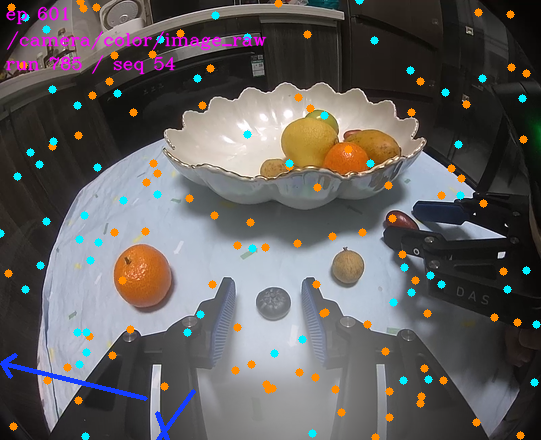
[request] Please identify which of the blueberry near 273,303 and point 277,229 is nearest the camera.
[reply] The blueberry near 273,303
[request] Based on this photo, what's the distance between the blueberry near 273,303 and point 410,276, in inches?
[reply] 4.1 inches
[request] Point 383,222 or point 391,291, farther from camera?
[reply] Point 383,222
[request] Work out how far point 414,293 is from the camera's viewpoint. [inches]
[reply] 4.6 inches
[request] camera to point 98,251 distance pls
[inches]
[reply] 6.8 inches
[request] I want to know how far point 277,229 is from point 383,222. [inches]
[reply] 3.7 inches
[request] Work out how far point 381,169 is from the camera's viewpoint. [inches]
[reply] 4.4 inches
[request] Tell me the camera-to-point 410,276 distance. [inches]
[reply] 5.0 inches
